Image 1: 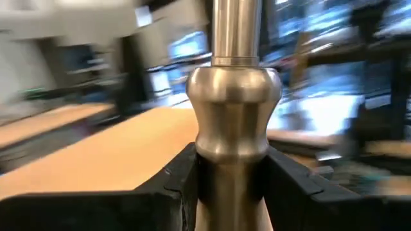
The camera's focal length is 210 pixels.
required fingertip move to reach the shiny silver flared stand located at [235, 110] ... right 0.0 inches, up 1.2 inches and back 0.9 inches
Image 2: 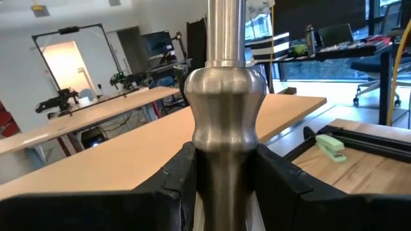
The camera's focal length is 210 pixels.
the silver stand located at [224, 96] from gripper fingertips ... 1.6 inches
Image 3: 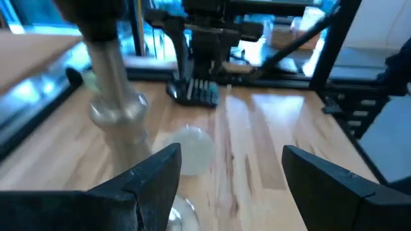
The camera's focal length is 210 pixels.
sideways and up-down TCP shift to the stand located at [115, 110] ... left 2.7 inches and up 0.6 inches
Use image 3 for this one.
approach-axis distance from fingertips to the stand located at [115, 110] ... 1.2 inches
